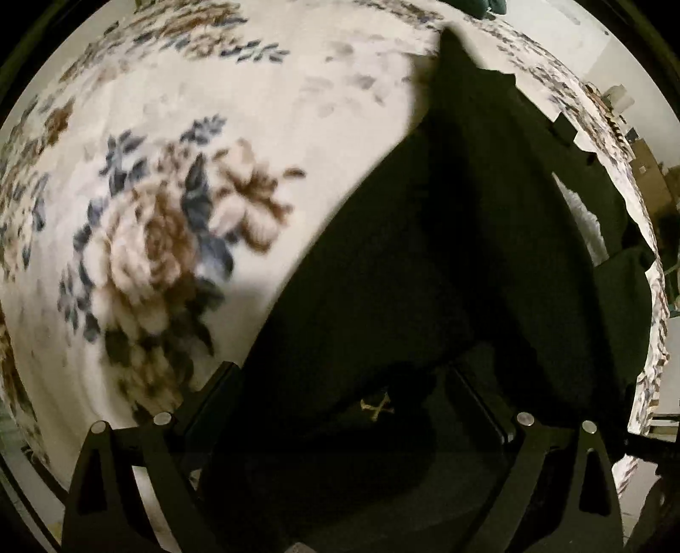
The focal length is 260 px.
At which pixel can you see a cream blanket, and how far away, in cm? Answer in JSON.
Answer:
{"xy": [149, 238], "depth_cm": 12.9}

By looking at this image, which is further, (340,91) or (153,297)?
(340,91)

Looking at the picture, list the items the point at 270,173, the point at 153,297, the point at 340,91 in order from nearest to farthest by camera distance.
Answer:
the point at 153,297, the point at 270,173, the point at 340,91

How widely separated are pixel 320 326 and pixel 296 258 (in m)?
0.038

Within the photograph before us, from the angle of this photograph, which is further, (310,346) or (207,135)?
(207,135)

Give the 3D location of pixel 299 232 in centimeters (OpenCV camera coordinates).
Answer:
(-2.4, -3.1, 14.3)

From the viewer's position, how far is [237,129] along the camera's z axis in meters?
0.152

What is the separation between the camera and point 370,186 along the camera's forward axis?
153 mm

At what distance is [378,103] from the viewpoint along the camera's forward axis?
0.174 metres

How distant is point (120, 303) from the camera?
11.8 centimetres

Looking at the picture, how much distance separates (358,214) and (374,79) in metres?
0.153

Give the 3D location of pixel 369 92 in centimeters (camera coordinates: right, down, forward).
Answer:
(2.4, -16.7, 17.6)

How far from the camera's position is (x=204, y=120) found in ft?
0.496

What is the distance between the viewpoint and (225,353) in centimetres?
12.3

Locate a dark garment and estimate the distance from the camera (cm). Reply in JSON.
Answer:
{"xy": [425, 264], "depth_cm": 14.6}

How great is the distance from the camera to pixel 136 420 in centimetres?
10.6

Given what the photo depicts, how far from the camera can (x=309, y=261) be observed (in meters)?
0.139

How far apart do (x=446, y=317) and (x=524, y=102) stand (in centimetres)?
31.3

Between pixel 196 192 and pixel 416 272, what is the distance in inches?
5.70
